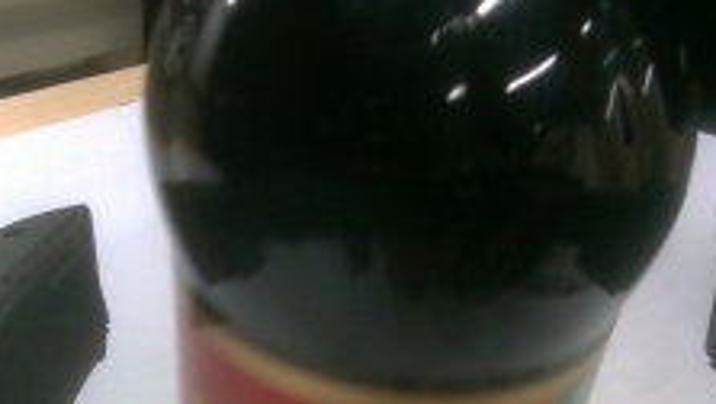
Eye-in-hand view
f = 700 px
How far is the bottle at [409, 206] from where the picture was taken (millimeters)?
It's about 62 mm away.
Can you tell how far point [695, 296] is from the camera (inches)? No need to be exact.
Roughly 13 in from the viewpoint.
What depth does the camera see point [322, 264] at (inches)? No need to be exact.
3 in from the camera.
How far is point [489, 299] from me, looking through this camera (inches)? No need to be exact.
That's 3 in.
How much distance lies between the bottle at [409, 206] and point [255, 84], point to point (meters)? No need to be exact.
Straight line: 0.02 m.
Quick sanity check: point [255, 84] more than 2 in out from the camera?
Yes
